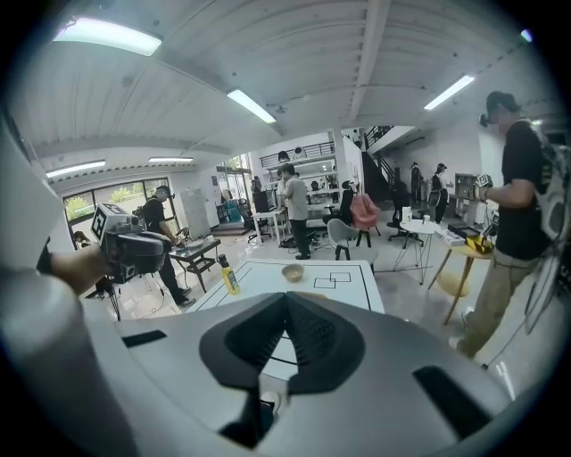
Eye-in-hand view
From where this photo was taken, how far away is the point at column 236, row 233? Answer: around 4255 mm
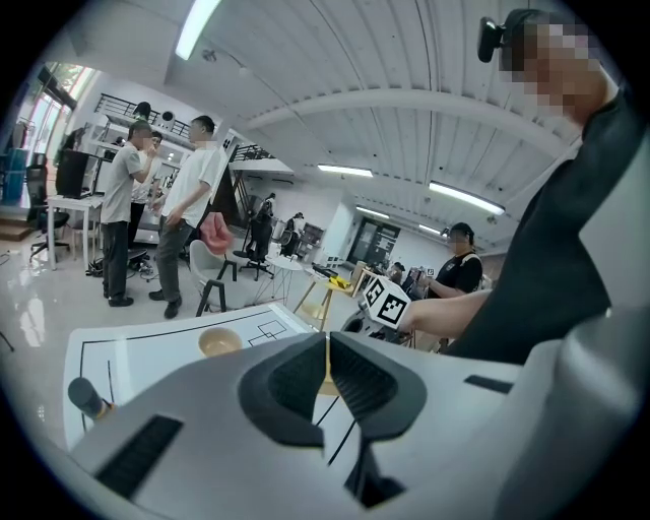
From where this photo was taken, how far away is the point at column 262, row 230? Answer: around 2360 mm
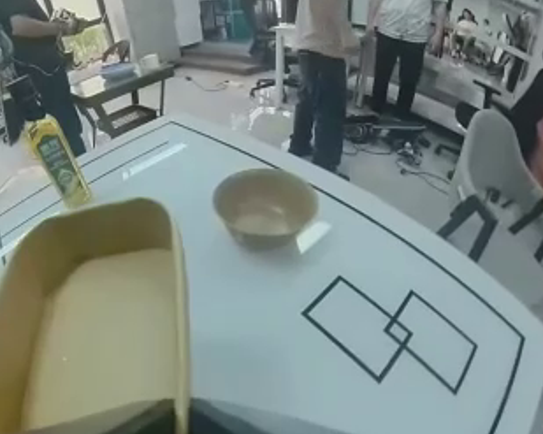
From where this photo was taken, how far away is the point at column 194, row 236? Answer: around 324 mm
